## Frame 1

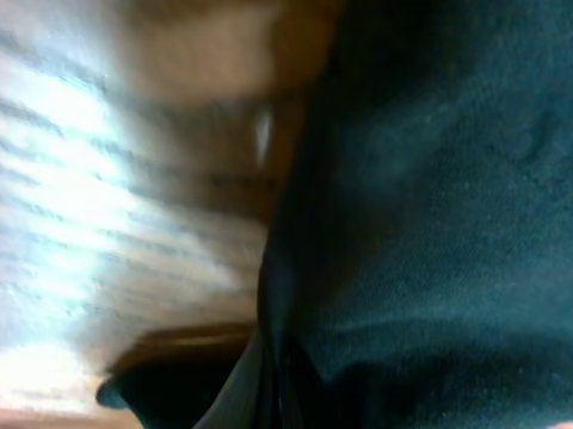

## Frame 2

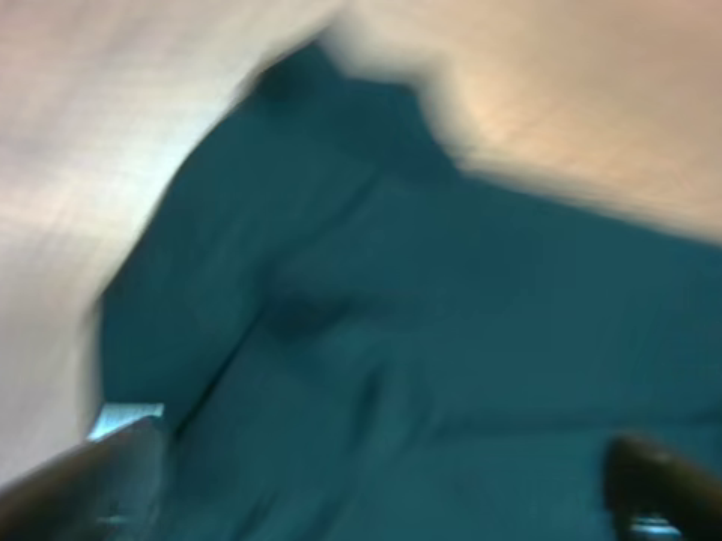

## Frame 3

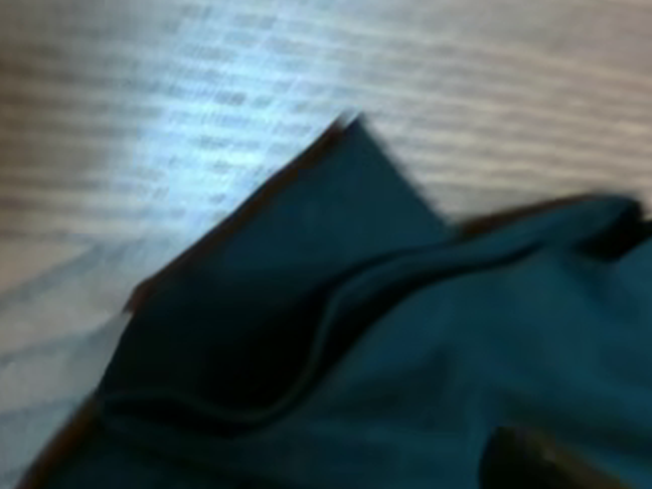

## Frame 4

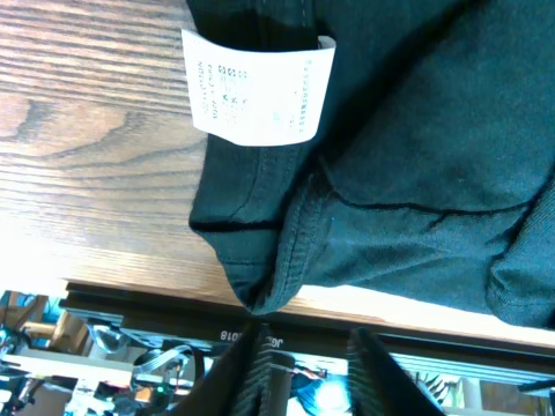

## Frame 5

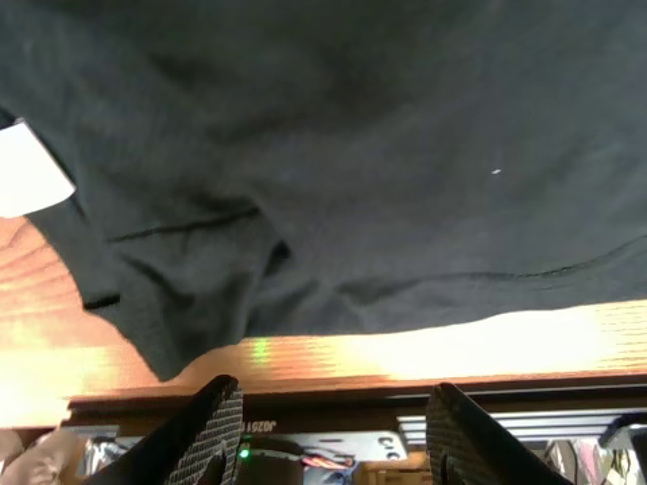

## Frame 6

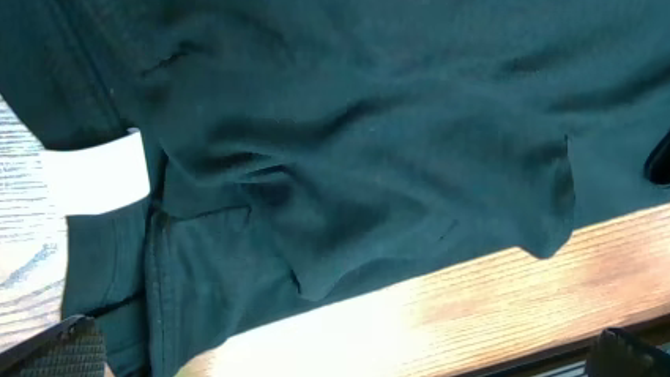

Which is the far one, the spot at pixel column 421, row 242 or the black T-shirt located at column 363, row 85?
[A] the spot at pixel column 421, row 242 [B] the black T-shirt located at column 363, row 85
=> [A] the spot at pixel column 421, row 242
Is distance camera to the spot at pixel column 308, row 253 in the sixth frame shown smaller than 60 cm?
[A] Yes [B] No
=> [A] Yes
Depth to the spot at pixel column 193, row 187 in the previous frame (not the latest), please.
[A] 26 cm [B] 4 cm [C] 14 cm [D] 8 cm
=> [C] 14 cm
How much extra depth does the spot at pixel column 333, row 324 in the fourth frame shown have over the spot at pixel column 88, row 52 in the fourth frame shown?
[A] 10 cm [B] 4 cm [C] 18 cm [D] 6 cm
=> [C] 18 cm
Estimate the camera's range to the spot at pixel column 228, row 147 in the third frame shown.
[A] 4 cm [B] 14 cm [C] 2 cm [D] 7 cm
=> [B] 14 cm
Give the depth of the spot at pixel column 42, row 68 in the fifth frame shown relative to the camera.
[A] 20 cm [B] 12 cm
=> [B] 12 cm
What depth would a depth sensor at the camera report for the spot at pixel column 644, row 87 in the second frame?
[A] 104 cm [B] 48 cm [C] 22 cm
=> [B] 48 cm
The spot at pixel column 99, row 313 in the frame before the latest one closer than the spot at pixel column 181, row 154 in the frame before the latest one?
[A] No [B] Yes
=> [A] No
